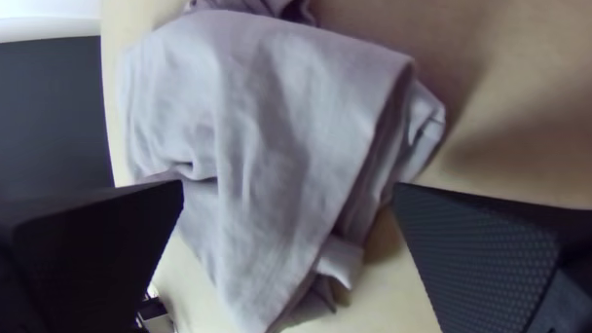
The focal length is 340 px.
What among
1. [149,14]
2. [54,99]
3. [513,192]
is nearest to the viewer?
[513,192]

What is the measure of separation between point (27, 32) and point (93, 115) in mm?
564

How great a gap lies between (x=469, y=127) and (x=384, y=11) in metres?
0.06

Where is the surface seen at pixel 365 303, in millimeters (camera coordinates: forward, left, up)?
(163, -36, -73)

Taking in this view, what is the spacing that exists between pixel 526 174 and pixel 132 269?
11.9cm

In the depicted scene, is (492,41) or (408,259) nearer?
(492,41)

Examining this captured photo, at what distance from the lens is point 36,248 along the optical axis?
1.77 inches

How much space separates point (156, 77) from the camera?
0.18 metres

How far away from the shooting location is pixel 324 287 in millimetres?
175

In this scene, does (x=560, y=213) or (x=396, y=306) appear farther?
(x=396, y=306)

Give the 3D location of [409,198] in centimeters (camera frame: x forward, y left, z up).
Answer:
(9.8, -3.4, -1.0)

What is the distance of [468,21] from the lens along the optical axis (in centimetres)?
9.2

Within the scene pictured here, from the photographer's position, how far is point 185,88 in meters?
0.16

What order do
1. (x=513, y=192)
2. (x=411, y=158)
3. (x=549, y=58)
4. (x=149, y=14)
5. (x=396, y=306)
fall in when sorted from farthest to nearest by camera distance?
(x=149, y=14), (x=396, y=306), (x=411, y=158), (x=513, y=192), (x=549, y=58)

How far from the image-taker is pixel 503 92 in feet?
0.30

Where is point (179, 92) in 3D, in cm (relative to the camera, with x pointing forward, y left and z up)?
(16.8, 6.2, 3.8)

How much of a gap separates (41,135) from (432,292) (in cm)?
179.0

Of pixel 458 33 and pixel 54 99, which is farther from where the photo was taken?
pixel 54 99

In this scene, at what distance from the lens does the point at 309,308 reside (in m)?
0.17

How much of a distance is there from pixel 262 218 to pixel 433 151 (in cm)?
7.4

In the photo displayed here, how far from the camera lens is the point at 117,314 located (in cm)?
7.0

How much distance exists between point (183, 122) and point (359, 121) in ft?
0.37

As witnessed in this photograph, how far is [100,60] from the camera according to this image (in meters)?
1.43
